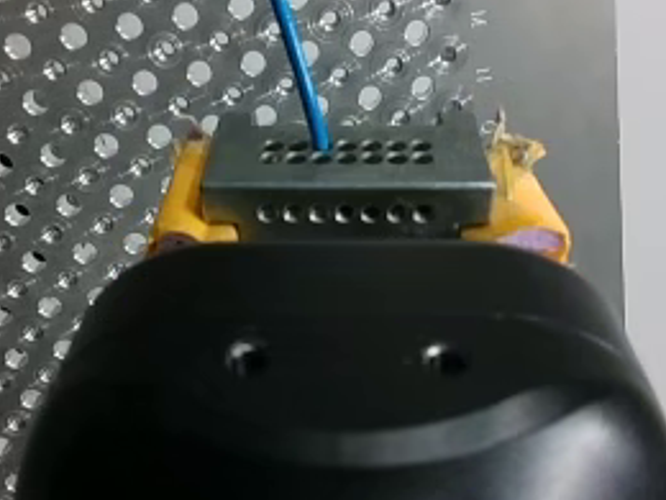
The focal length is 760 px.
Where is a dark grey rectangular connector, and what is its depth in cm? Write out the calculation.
Location: (400, 185)
Edges: (203, 178), (490, 175)
Size in pixels = sqrt((490 - 203)^2 + (178 - 175)^2) = 287 px
Real size: about 4.8 cm
Depth = focal length * real size / size in pixels = 760 * 4.8 / 287 = 12.7 cm
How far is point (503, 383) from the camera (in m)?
0.07
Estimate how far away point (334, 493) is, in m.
0.06
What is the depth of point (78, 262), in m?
0.30
